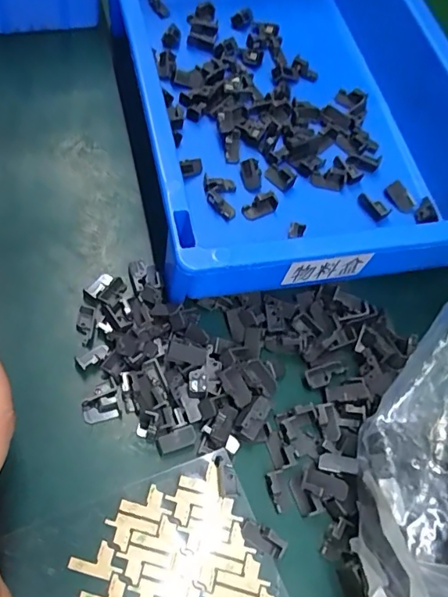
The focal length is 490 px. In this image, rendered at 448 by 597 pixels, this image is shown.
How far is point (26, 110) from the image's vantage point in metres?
0.366

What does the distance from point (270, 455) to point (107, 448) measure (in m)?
0.092

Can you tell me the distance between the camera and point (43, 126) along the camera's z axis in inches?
14.36

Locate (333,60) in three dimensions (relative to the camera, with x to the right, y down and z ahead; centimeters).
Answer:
(9.0, -20.4, 46.1)

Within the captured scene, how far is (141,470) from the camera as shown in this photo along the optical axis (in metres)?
0.252

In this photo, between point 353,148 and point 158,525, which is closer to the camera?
point 158,525

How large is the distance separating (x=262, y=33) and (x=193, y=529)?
1.218ft

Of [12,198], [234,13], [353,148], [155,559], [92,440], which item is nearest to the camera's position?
[155,559]

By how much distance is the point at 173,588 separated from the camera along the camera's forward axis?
23.0 centimetres

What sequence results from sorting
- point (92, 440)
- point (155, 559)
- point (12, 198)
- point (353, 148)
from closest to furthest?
point (155, 559) < point (92, 440) < point (12, 198) < point (353, 148)

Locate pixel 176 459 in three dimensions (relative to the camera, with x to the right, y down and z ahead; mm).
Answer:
(-27, 89, 258)

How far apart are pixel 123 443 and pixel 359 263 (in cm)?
17.5

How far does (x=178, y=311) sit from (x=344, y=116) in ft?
0.663

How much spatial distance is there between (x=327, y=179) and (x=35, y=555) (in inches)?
11.72

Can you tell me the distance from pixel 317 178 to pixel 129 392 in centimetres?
19.9

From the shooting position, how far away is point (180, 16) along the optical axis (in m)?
0.419

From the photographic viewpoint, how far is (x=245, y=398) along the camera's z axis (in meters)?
0.276

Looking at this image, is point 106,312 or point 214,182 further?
point 214,182

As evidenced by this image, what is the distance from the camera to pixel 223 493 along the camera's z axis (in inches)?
9.89

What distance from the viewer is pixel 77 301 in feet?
0.967

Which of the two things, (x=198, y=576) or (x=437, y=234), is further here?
(x=437, y=234)

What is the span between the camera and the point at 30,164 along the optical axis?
1.128 feet

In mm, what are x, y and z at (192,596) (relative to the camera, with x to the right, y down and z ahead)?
(-16, 150, 231)
